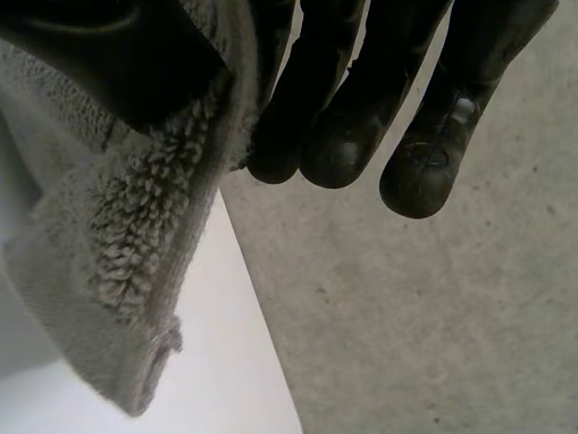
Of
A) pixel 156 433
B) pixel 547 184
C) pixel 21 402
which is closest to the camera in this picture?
pixel 21 402

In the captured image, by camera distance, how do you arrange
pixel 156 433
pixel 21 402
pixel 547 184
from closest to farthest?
1. pixel 21 402
2. pixel 156 433
3. pixel 547 184

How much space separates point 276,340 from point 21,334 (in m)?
0.428

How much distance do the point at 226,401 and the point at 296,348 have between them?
0.574 feet

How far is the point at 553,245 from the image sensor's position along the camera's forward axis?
1.958ft

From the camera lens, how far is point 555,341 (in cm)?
60.2

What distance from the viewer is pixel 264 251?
28.69 inches

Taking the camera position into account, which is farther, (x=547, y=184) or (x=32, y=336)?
(x=547, y=184)

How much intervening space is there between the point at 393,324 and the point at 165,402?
1.143ft

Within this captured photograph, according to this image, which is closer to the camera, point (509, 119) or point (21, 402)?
point (21, 402)

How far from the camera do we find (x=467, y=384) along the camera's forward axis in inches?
25.26

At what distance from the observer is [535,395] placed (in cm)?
61.3

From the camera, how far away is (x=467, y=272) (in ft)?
2.075

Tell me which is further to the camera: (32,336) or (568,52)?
(568,52)

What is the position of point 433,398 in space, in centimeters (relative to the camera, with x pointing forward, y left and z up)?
(65.8, -21.1, -26.6)

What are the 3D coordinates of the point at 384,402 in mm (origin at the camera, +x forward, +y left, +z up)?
(681, -145, -283)

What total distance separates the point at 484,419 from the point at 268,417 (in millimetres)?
307

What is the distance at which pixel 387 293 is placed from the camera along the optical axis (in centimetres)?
67.0

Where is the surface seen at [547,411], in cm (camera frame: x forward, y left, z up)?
(61.0, -35.0, -26.4)

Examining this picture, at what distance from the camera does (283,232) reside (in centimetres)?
71.7

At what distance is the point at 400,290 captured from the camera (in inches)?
26.13

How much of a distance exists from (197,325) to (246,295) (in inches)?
5.64

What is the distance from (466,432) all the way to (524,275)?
0.242 meters
